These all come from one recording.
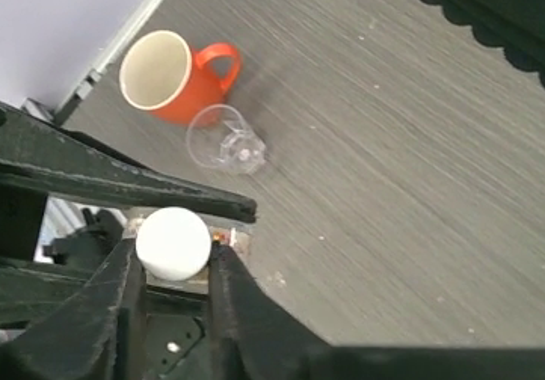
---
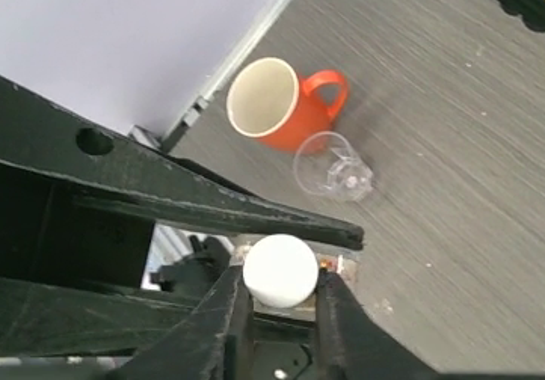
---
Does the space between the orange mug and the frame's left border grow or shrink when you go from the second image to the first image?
Shrink.
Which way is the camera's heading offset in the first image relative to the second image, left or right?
Right.
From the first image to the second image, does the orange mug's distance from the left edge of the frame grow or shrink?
Grow.
